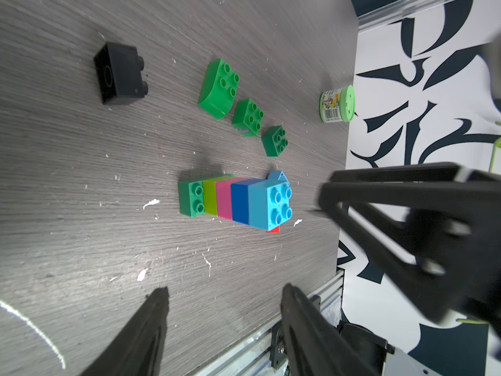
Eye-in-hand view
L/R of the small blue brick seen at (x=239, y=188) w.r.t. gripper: right
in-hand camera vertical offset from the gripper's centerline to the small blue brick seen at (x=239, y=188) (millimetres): 4 up
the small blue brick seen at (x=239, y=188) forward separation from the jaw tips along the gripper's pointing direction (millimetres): 90
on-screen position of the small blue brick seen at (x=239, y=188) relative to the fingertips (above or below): above
